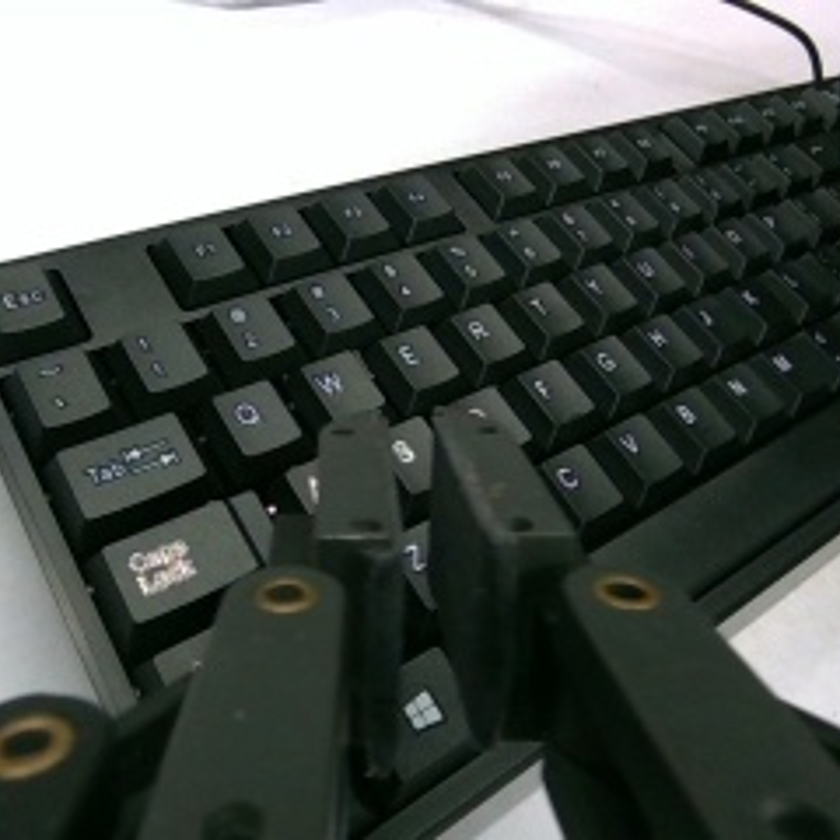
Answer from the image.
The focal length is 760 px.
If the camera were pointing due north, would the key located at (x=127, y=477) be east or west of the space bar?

West.

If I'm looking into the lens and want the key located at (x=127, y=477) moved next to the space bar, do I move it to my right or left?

Left.

